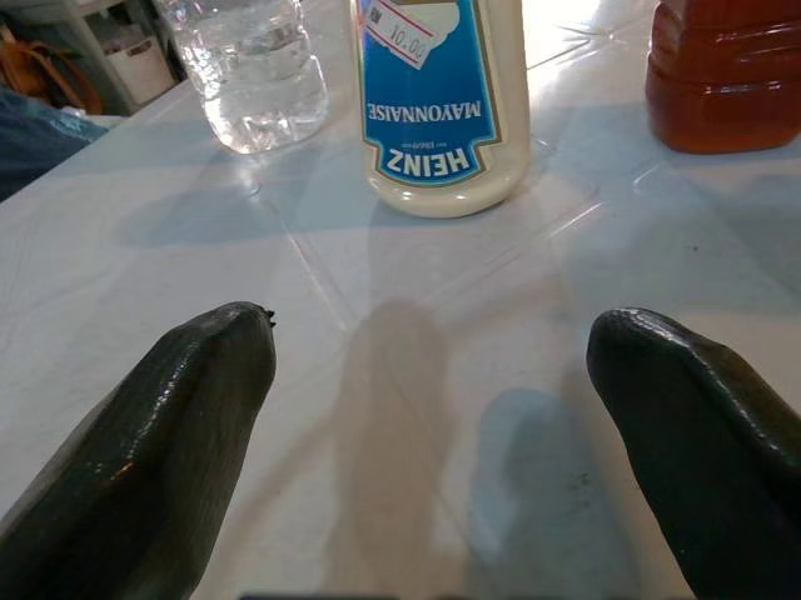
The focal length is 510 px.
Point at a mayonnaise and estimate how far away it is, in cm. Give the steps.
Location: (438, 100)
Edge pixels: (361, 112), (527, 100)
Apparent span = √((527 − 361)² + (112 − 100)²) = 166 px
Real span ≈ 5.2 cm
Distance = focal length × real span ÷ apparent span = 510 × 5.2 ÷ 166 = 16.0 cm
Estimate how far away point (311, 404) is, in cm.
13.3
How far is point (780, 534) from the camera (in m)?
0.059
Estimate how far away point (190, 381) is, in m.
0.070
